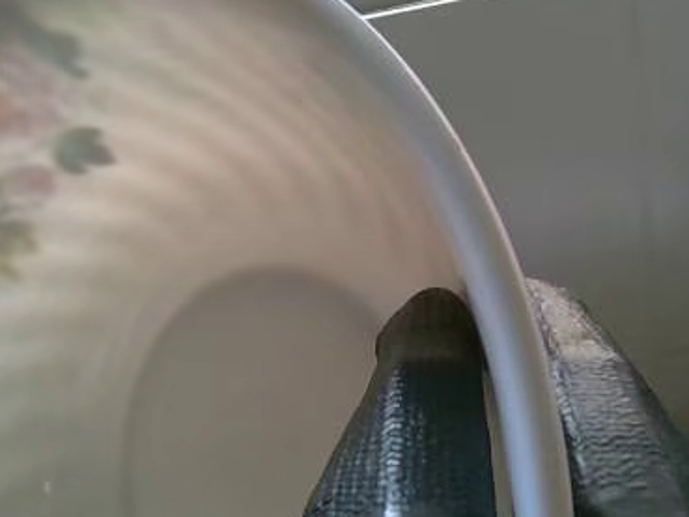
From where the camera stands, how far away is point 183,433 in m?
0.150

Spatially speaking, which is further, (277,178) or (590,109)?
(590,109)

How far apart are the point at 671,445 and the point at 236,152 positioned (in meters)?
0.088

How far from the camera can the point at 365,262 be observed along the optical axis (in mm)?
128

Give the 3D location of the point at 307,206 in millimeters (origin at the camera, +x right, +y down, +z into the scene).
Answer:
(-6, -9, 130)

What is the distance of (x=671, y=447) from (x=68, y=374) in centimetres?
12.1

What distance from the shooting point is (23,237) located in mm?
142

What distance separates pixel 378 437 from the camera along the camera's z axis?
0.063m

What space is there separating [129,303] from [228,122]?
0.151ft

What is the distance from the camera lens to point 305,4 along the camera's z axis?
78 millimetres

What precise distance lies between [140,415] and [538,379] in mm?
109

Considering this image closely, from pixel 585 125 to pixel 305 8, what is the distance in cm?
34.8

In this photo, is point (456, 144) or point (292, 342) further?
point (292, 342)

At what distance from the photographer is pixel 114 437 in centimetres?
15.3

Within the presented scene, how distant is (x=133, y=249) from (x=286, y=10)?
0.245 ft

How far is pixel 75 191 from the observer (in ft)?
0.451

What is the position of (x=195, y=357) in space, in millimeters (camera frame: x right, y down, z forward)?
(-28, 19, 149)

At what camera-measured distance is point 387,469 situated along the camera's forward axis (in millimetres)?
61

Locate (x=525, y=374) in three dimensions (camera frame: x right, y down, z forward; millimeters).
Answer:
(15, 10, 62)

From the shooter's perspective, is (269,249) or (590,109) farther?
(590,109)

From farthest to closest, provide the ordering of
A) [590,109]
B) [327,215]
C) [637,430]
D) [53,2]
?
[590,109], [327,215], [53,2], [637,430]

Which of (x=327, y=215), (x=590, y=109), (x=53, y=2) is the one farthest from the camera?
(x=590, y=109)

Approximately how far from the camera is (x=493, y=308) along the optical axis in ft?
0.210
